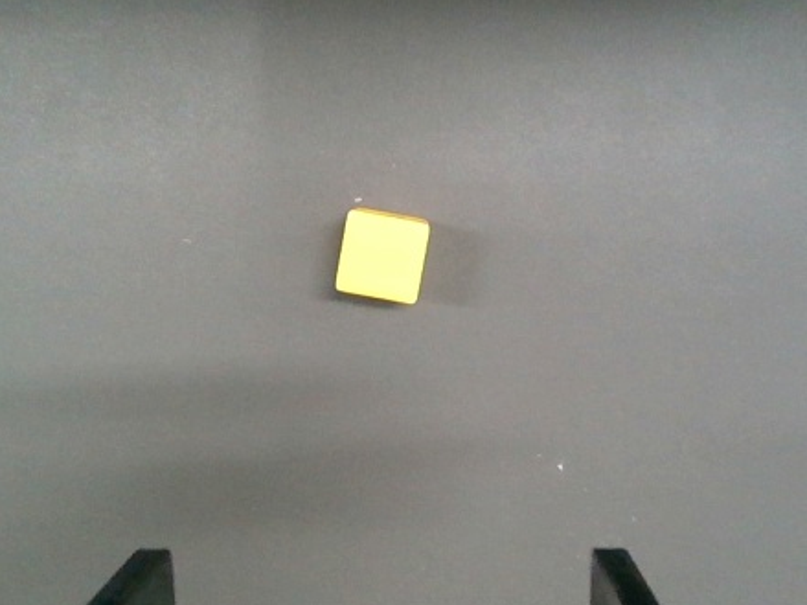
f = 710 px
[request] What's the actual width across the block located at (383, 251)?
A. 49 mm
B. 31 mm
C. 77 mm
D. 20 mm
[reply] A
